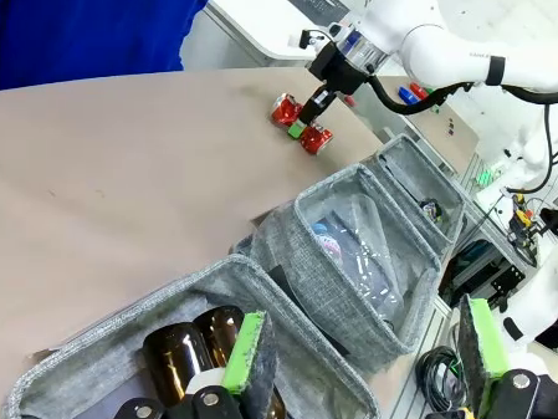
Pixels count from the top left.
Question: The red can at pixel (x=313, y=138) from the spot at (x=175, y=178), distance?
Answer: 15.0 inches.

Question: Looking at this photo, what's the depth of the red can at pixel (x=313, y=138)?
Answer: 35.6 inches.

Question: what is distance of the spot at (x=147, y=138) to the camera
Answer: 24.4 inches.

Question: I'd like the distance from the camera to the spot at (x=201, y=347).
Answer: 15.4 inches.

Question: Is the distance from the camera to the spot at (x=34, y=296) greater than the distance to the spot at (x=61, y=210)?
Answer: Nope.

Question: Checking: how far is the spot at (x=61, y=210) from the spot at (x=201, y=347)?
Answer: 8.2 inches.

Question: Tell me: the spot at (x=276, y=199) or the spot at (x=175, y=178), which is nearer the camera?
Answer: The spot at (x=175, y=178).

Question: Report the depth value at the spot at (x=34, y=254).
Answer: 15.1 inches.

